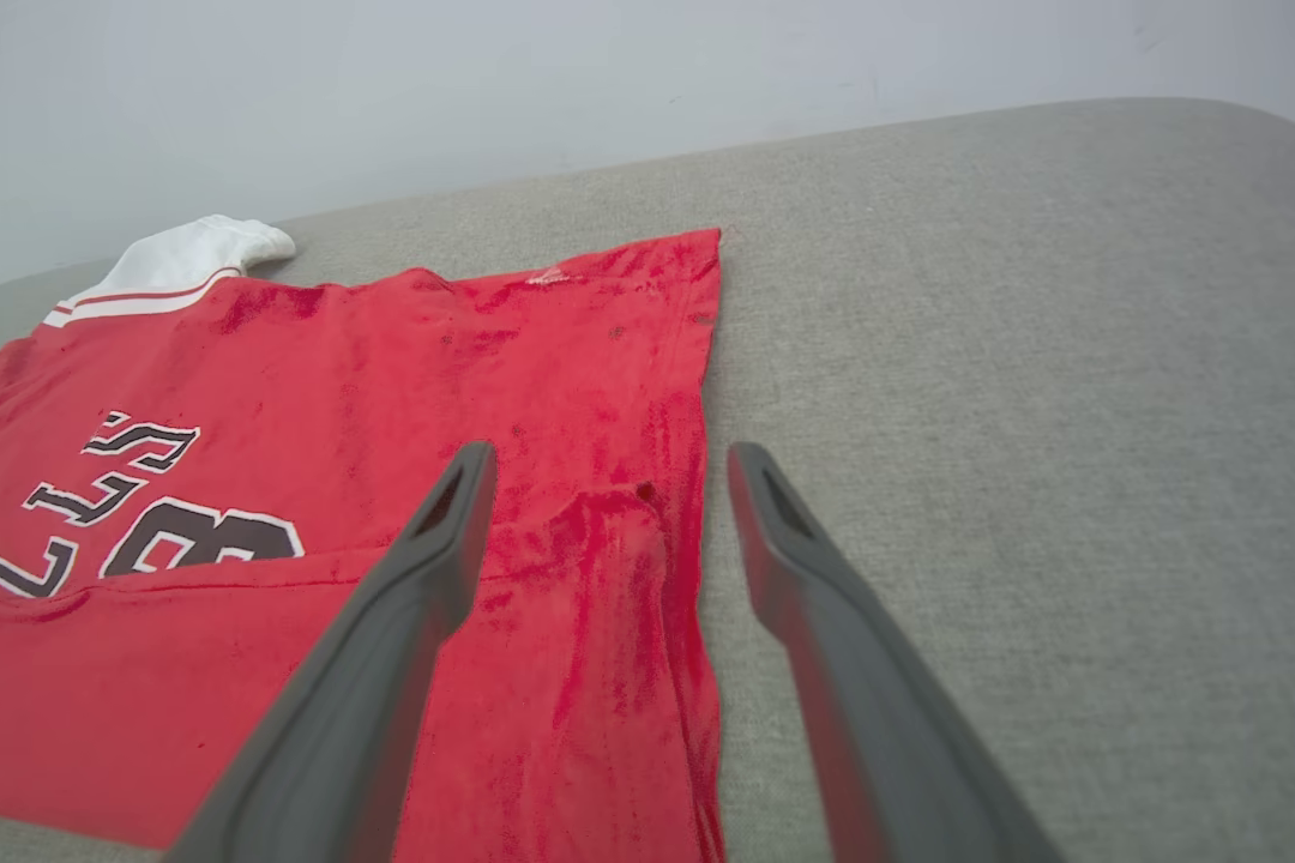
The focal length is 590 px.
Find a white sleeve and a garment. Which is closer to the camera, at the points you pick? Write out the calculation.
White sleeve: at (200, 253), depth ≈ 35.1 cm
Garment: at (173, 465), depth ≈ 24.0 cm
Compare the depths: 24.0 < 35.1
Answer: garment
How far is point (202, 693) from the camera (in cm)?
16.9
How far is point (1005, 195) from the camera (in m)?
0.268
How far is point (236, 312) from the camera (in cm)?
30.1
